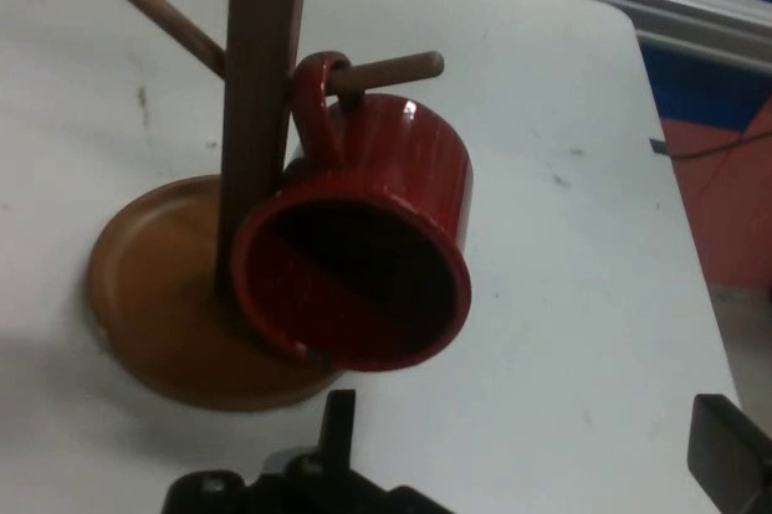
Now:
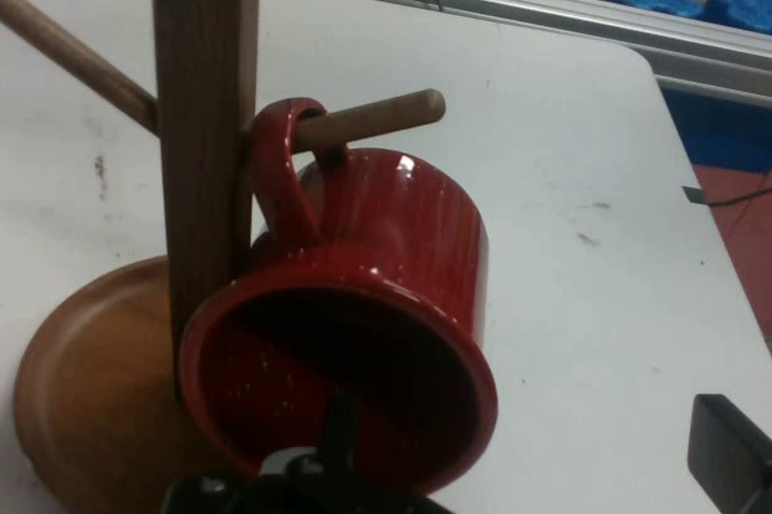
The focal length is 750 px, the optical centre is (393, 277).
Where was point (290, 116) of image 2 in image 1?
[324, 66]
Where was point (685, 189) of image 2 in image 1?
[651, 141]
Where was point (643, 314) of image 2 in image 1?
[602, 245]
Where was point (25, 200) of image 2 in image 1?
[79, 123]
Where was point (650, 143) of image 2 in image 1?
[625, 97]
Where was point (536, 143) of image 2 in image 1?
[523, 93]
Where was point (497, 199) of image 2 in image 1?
[485, 141]
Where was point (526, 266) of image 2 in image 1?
[506, 200]
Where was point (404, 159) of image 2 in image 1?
[409, 104]
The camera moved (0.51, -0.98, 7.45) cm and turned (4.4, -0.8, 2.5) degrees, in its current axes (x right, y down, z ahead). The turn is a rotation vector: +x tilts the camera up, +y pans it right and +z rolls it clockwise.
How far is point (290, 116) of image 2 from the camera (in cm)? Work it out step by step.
Same point in image 1: (324, 66)
Lens distortion: small
Corrected for the turn = (324, 66) rotated by (-4.4, 0.8, -2.5) degrees = (328, 130)
Disparity in x = 328 - 290 = 38 px
Pixels from centre = 328 - 393 = -65 px
Depth = (focal length * move right - pixels from centre * move ahead) / disparity = (750 * 0.51 - (-65) * 7.45) / 38 = (382.5 - (-484.25)) / 38 = 866.75 / 38 = 22.8 cm
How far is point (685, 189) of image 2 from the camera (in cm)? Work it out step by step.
Same point in image 1: (651, 141)
Lens distortion: small
Corrected for the turn = (651, 141) rotated by (-4.4, 0.8, -2.5) degrees = (655, 188)
Disparity in x = 655 - 685 = -30 px
Pixels from centre = 655 - 393 = 262 px
Depth = (focal length * move right - pixels from centre * move ahead) / disparity = (750 * 0.51 - 262 * 7.45) / (-30) = (382.5 - 1951.9) / (-30) = -1569.4 / (-30) = 52.3 cm
